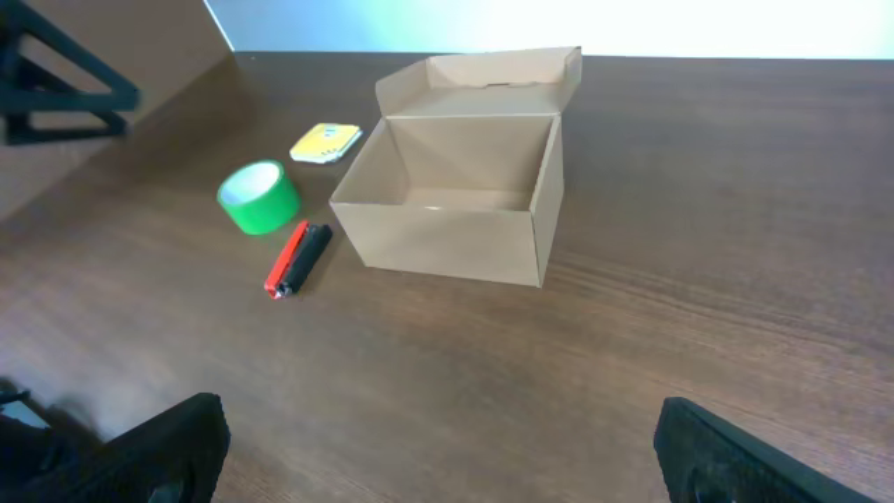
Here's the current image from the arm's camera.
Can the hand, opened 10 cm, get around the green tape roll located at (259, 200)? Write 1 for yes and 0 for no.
1

